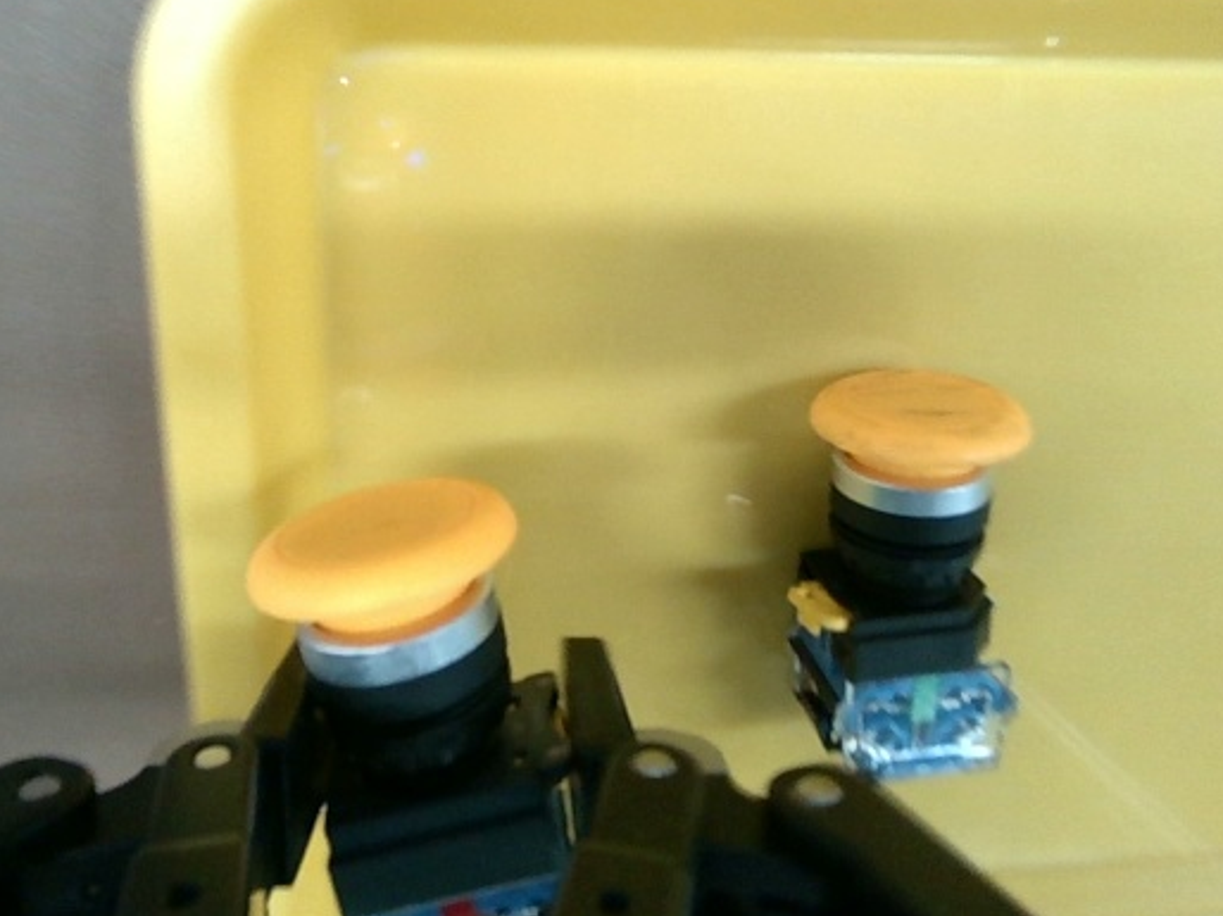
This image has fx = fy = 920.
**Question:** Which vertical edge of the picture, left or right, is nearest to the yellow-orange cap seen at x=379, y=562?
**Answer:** left

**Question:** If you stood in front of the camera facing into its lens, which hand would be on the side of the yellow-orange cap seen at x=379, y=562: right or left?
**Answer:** right

